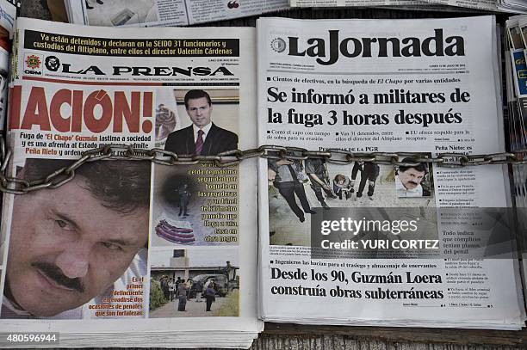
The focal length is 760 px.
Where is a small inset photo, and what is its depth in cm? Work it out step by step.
Position in the image: (194, 283)
Edges: (150, 285), (238, 280)
Size in the image = sqrt((238 - 150)**2 + (285 - 280)**2) = 88 px
Physical size ~ 9.9 cm
Depth = focal length * physical size / size in the image = 760 * 9.9 / 88 = 85.5 cm
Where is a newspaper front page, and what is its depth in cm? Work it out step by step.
Position in the image: (381, 117)
Edges: (363, 21), (402, 323)
Size in the image = sqrt((402 - 363)**2 + (323 - 21)**2) = 305 px
Physical size ~ 35.4 cm
Depth = focal length * physical size / size in the image = 760 * 35.4 / 305 = 88.2 cm
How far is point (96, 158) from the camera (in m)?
0.866
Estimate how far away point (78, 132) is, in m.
0.884
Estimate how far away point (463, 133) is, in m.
0.889
